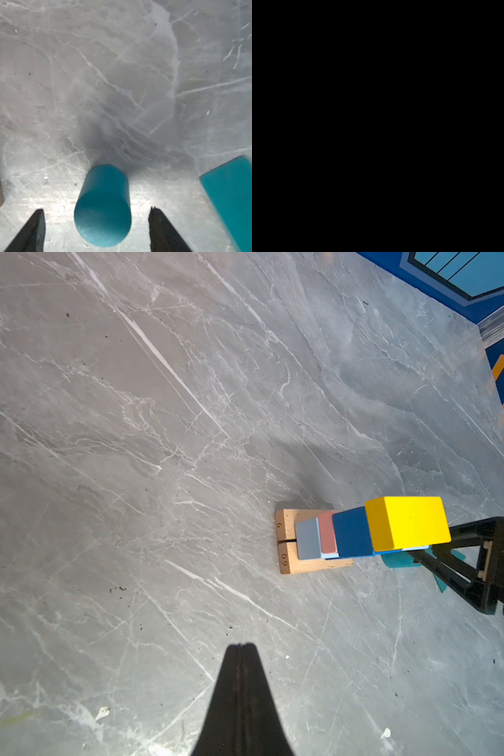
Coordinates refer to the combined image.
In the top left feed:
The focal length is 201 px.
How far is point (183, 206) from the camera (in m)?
0.128
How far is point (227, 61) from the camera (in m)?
0.116
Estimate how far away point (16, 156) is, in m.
0.137
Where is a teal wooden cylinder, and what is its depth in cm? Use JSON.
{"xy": [102, 207], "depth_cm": 10.2}
